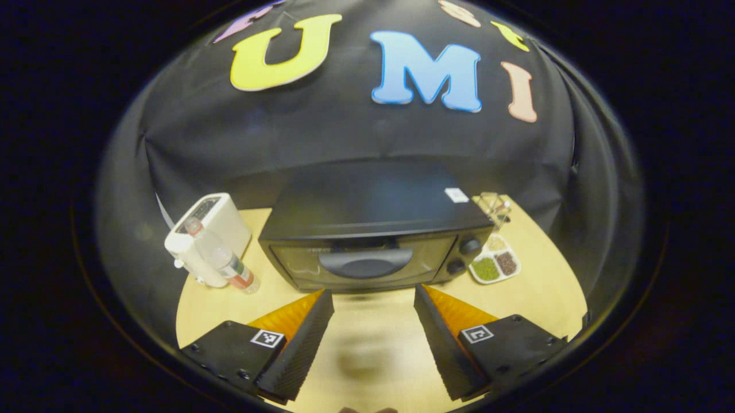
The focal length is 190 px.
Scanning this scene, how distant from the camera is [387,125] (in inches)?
19.24

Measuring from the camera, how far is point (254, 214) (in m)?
0.518

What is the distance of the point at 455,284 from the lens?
0.314 metres

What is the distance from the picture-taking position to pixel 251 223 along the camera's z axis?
482 mm

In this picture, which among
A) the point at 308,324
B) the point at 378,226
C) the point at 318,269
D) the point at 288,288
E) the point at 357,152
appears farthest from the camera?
the point at 357,152

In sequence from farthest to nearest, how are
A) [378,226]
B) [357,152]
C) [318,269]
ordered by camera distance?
[357,152]
[318,269]
[378,226]

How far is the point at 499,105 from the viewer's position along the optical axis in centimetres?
40.4

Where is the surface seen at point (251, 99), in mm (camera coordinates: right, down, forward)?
(-347, -379, 363)

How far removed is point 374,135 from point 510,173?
61.1cm

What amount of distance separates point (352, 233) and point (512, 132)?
731 mm

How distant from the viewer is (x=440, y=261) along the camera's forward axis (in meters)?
0.253

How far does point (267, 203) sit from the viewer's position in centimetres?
61.8

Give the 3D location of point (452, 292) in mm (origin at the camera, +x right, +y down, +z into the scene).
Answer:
(164, 180, 300)

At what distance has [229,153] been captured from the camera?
461 millimetres

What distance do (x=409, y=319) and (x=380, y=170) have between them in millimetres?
317

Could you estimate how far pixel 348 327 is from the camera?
252 mm

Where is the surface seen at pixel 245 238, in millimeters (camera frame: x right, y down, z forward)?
(-326, 80, 405)

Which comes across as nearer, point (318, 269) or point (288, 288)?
point (318, 269)

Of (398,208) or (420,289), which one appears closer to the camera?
(420,289)

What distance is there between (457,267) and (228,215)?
1.572 feet

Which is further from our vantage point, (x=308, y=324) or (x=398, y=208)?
(x=398, y=208)

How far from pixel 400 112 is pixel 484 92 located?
31.5 cm

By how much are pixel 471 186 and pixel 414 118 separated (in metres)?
0.377
